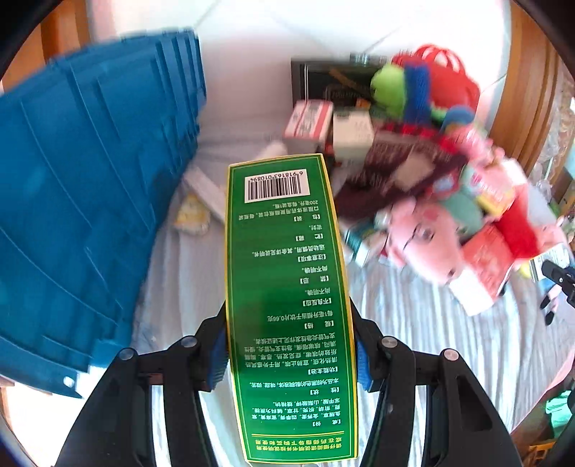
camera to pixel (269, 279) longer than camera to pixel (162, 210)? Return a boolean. False
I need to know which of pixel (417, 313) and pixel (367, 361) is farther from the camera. Pixel (417, 313)
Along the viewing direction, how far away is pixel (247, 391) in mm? About 76 mm
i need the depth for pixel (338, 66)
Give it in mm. About 390 mm
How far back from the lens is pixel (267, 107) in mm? About 580 mm
